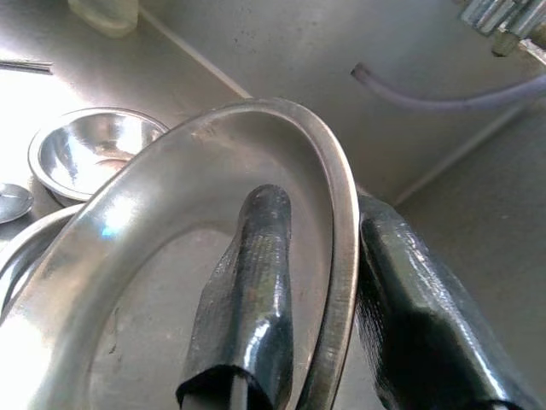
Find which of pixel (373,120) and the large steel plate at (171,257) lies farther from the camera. Pixel (373,120)
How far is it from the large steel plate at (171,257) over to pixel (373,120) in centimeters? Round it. 27cm
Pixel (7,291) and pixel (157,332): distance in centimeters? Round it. 12cm
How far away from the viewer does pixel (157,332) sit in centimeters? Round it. 16cm
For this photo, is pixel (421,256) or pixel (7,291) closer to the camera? Pixel (421,256)
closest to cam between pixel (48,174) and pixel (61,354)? Pixel (61,354)
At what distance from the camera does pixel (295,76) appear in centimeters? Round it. 39cm
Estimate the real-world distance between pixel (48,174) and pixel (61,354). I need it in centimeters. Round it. 17cm
